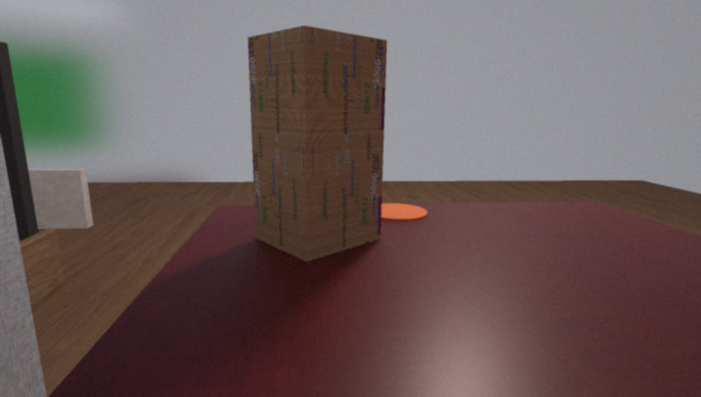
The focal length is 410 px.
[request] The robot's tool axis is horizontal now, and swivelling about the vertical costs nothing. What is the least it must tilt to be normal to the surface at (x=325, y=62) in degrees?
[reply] Approximately 0°.
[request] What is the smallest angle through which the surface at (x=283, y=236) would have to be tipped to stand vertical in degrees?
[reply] Approximately 0°.
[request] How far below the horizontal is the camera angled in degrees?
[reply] Approximately 13°.
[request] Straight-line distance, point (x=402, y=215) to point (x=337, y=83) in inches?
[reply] Approximately 10.7 inches.
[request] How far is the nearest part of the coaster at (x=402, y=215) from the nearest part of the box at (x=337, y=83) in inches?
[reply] Approximately 2.8 inches.
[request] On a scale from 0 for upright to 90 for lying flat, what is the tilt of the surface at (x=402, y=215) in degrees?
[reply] Approximately 89°.
